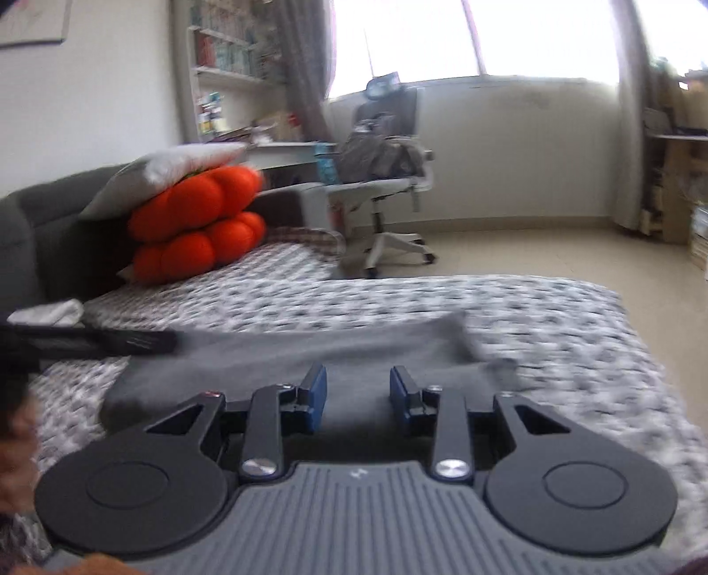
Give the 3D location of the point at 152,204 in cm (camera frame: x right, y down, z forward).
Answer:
(-47.6, -20.9, 64.9)

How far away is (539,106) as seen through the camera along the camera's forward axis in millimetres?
1718

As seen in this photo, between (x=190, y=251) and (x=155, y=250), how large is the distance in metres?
0.11

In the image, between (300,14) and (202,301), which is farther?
(300,14)

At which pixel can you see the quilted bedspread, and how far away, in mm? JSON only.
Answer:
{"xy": [553, 336], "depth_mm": 245}

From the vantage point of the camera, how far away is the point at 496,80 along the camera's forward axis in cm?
175.1

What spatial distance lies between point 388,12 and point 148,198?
89.09 inches

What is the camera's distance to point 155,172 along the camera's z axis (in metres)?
0.60

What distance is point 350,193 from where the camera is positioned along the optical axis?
151.7 cm

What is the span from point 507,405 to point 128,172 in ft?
2.75

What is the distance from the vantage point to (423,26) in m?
1.74

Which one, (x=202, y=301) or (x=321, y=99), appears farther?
(x=321, y=99)

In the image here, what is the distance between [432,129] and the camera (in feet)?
6.73

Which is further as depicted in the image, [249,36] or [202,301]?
[249,36]

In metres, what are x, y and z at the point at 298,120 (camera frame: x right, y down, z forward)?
(-0.400, -1.222, 2.073)

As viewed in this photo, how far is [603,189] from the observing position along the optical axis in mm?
1756

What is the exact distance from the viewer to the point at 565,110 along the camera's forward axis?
165.3 centimetres

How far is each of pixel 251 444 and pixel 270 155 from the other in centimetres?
162.8

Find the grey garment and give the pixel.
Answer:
[309, 354]
